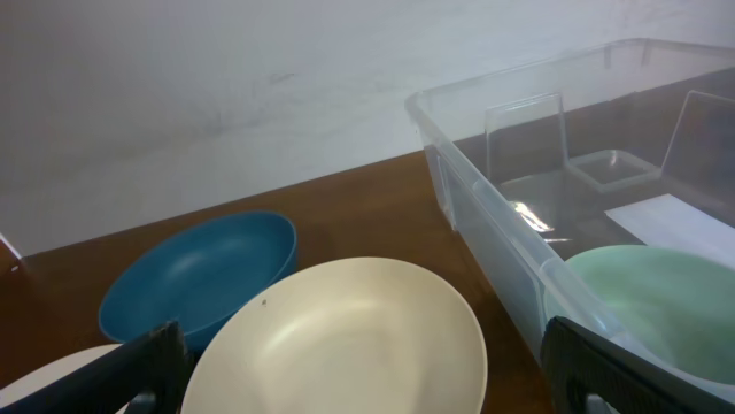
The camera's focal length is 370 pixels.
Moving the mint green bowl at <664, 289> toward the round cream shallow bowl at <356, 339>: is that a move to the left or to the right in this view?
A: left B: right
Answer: A
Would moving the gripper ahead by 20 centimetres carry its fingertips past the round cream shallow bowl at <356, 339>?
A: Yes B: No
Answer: A
